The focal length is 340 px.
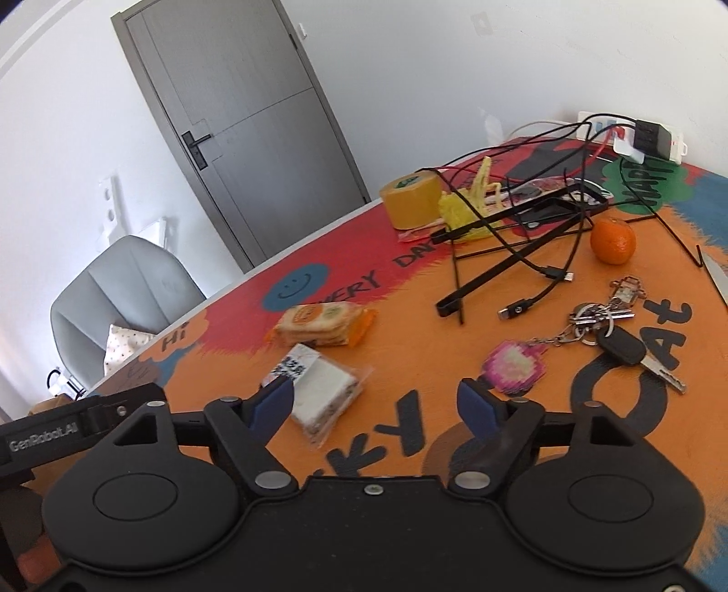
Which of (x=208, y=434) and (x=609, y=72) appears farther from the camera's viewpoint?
(x=609, y=72)

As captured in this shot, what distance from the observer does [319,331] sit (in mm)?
290

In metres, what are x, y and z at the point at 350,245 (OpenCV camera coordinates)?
(-0.030, -0.074, 0.450)

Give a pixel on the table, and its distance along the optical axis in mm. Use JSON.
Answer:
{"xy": [409, 346], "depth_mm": 266}

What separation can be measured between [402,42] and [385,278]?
0.857m

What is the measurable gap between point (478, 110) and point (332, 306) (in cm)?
70.8

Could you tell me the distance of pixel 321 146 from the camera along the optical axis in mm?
1771

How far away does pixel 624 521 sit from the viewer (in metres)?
0.036

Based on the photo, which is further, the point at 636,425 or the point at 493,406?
the point at 636,425

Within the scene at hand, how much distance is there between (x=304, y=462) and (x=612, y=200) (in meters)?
0.406

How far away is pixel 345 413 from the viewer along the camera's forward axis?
0.778 feet

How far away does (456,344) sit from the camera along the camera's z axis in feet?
0.817

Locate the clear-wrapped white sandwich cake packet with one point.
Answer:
(318,387)

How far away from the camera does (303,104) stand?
5.320 feet

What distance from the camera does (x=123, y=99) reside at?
3.910ft

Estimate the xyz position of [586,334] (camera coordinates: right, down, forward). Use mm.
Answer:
(148, 23, 203)

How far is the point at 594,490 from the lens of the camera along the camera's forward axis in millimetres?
46

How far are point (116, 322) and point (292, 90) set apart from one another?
1.471 m
